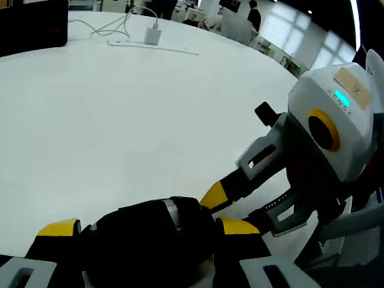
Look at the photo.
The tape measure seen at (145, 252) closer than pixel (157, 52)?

yes

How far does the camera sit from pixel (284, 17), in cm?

around 378.5 cm

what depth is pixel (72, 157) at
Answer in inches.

around 6.1 in

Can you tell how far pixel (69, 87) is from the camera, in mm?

around 215 mm

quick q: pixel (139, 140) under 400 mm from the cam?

yes

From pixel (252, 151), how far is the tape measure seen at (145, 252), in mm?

around 128 mm

